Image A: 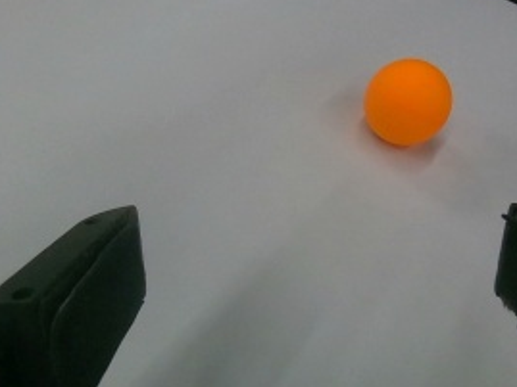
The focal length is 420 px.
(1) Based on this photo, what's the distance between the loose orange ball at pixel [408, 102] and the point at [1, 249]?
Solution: 16.8 cm
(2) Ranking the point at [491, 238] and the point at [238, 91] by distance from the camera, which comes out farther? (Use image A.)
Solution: the point at [238, 91]
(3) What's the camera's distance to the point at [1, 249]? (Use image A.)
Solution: 14.9 cm
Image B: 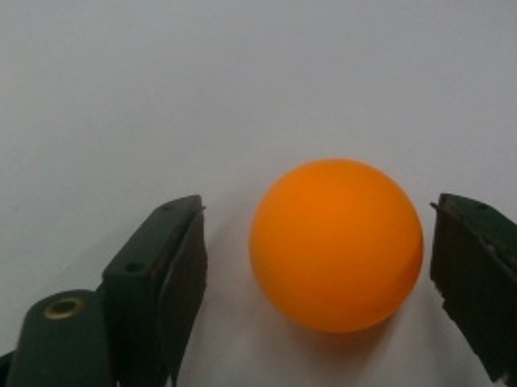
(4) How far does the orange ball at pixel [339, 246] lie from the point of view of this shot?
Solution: 8.1 cm
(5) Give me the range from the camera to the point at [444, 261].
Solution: 8.7 cm
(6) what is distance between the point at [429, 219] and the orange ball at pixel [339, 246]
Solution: 5.9 cm
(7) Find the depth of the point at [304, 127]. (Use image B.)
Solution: 14.4 cm
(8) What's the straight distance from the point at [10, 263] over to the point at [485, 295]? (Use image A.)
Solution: 17.4 cm
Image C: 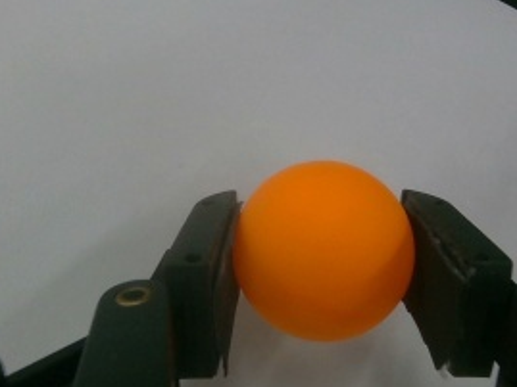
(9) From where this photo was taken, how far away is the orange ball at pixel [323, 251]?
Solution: 6.8 cm
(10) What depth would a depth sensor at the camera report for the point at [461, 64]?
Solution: 21.3 cm
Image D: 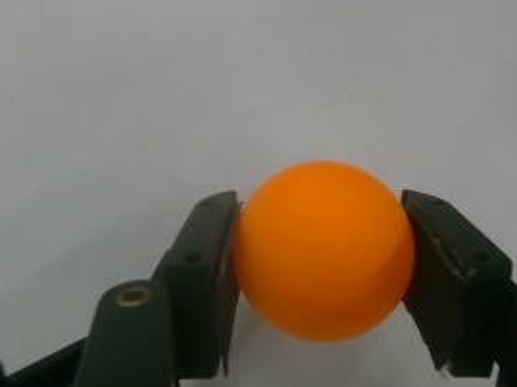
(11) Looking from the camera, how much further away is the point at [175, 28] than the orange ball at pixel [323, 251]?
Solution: 11.9 cm
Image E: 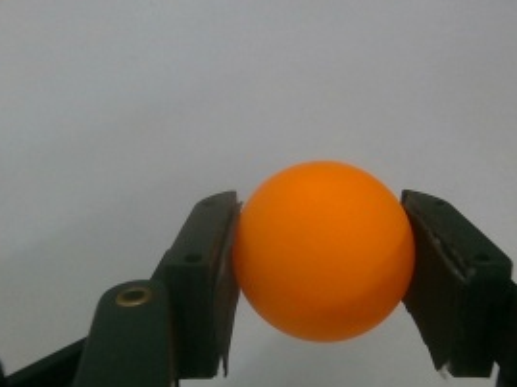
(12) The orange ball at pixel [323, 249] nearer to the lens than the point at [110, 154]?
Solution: yes
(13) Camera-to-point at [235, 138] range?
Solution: 23.7 cm
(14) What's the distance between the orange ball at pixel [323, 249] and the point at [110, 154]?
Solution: 17.5 cm
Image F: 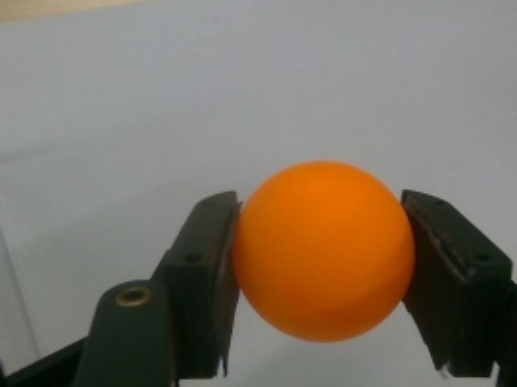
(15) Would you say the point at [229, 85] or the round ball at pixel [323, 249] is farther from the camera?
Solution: the point at [229, 85]
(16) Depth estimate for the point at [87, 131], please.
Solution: 24.0 cm
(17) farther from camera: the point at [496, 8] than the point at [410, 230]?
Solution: yes
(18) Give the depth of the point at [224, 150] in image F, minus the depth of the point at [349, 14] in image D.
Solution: 3.7 cm
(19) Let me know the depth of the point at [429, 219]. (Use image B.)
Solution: 12.6 cm
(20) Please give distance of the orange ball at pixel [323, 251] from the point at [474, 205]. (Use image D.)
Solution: 12.3 cm
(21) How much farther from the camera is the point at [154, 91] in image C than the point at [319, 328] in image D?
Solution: 8.9 cm
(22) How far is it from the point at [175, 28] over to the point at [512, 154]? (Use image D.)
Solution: 16.1 cm
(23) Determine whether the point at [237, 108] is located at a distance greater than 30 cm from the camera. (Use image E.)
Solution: no
